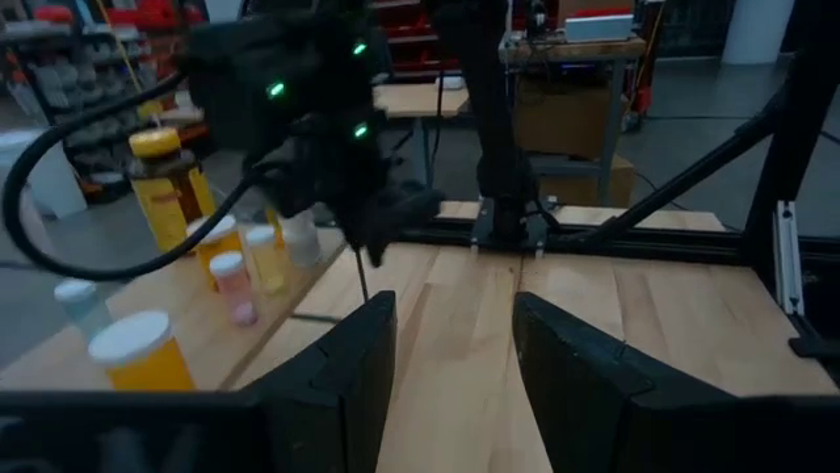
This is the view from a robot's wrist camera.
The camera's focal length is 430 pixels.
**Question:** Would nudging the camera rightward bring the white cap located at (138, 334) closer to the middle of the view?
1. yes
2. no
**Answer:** 2. no

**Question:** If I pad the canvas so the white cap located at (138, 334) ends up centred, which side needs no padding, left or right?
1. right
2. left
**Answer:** 1. right

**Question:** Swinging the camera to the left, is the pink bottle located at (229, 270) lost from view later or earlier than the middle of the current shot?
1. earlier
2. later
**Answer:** 2. later

